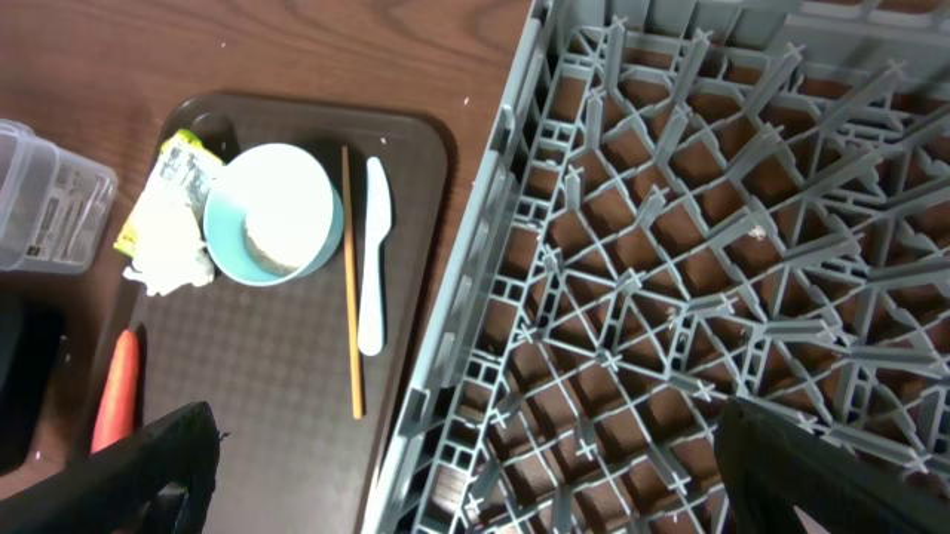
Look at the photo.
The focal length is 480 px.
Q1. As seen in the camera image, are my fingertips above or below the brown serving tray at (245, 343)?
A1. below

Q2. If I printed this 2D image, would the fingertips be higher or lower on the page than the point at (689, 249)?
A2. lower

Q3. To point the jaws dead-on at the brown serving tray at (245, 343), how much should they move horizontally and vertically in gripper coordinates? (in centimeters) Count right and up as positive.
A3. (-20.5, -17.4)

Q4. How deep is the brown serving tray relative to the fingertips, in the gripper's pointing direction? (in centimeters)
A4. 29.1

